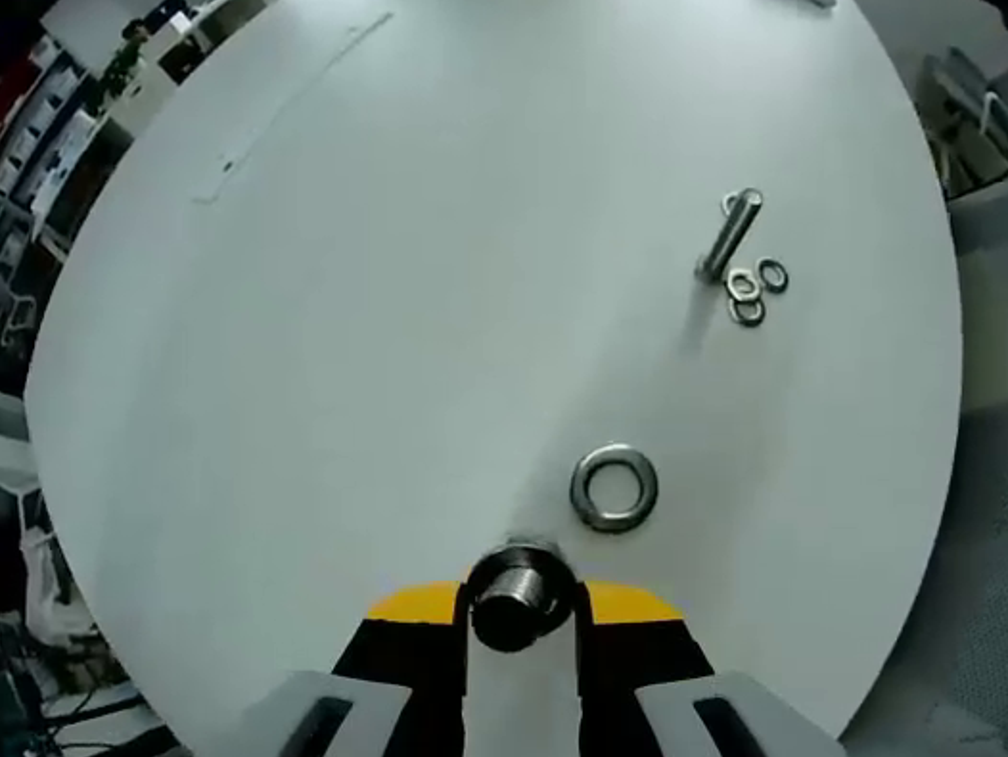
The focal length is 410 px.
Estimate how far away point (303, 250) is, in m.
0.213
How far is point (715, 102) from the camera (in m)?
0.196
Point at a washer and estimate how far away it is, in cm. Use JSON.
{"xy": [612, 522], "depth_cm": 15.9}
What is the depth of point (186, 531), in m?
0.192
